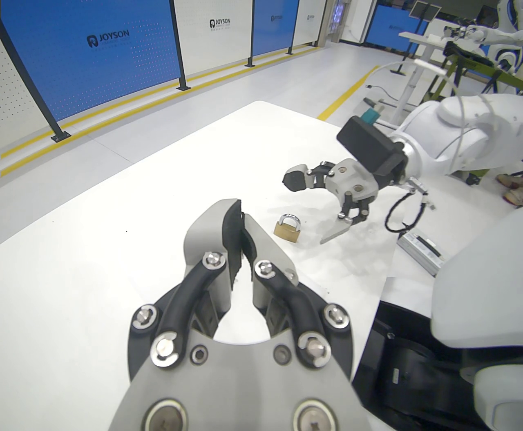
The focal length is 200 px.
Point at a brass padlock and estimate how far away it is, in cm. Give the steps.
Position in the image: (287, 232)
Edges: (276, 223), (299, 230)
Apparent span = √((299 - 276)² + (230 - 223)²) = 24 px
Physical span ≈ 4.2 cm
Distance = focal length × physical span / apparent span = 200 × 4.2 / 24 = 35.0 cm
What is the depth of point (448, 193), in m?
1.51
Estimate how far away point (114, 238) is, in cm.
35.0
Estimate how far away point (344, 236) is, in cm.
38.1
